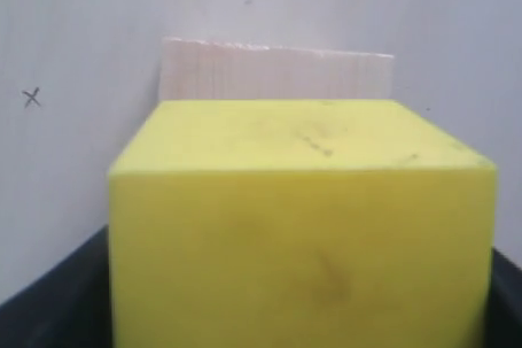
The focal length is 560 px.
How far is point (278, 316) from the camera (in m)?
0.088
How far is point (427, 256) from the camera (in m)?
0.090
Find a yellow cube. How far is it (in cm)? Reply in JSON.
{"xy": [301, 244], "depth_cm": 8.7}
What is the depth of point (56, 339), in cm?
7.5
